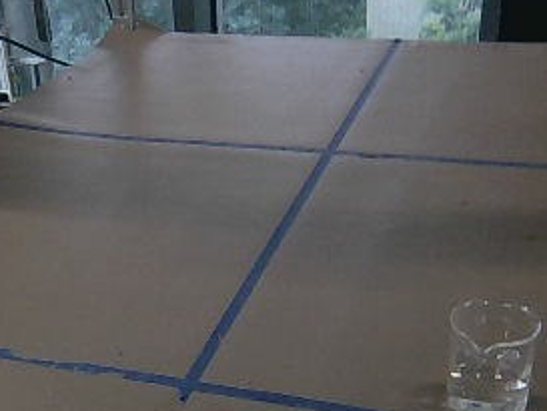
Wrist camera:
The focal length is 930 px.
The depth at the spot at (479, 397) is 548 mm.
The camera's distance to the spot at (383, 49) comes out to 1238 mm.
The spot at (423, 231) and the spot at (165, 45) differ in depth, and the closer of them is the spot at (423, 231).
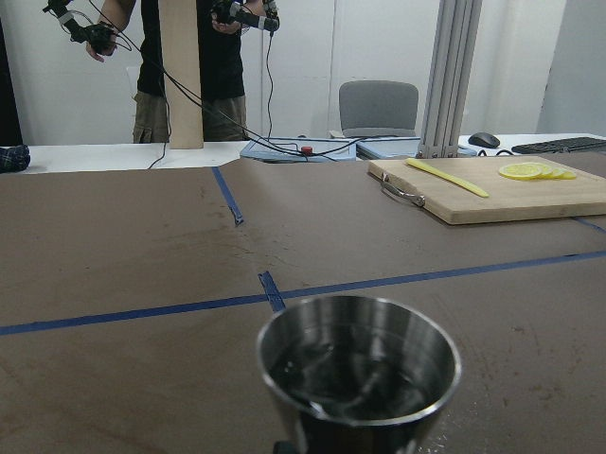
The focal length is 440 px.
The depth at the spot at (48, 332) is 295 mm.
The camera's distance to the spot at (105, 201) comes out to 536 mm.
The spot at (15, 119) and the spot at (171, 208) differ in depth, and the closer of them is the spot at (171, 208).
